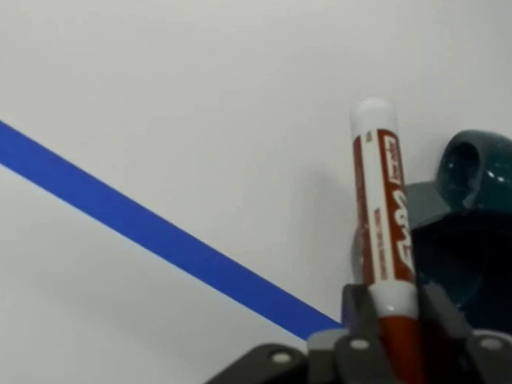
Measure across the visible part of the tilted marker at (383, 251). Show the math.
Real span ≈ 1.6 cm
Endpoints: (361, 255), (412, 248)
Apparent span = √((412 - 361)² + (255 - 248)²) = 51 px
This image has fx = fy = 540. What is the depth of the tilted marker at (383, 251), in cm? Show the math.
Distance = focal length × real span / apparent span = 540 × 1.6 / 51 = 16.9 cm
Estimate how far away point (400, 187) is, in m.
0.19
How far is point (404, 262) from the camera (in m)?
0.17
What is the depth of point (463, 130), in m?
0.32
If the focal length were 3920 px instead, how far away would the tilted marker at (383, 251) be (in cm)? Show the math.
Distance = focal length × real span / apparent span = 3920 × 1.6 / 51 = 123.0 cm
